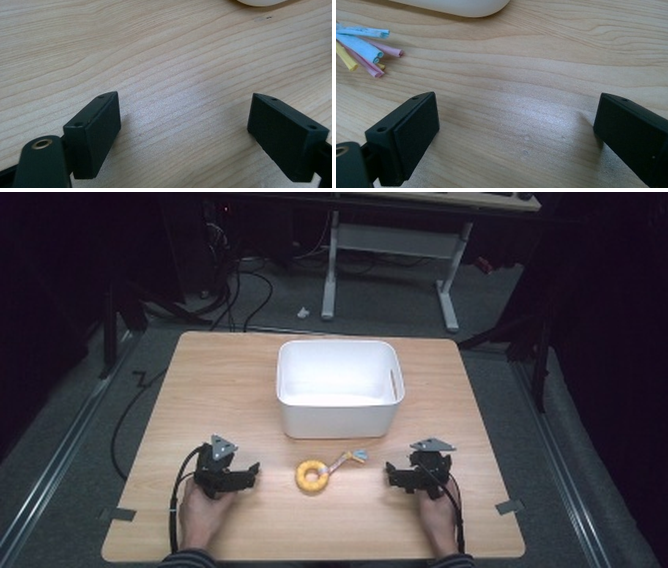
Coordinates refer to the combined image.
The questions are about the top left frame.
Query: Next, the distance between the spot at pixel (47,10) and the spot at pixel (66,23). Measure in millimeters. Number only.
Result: 27
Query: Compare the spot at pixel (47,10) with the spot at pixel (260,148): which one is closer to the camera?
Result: spot at pixel (260,148)
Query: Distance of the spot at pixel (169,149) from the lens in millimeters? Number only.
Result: 98
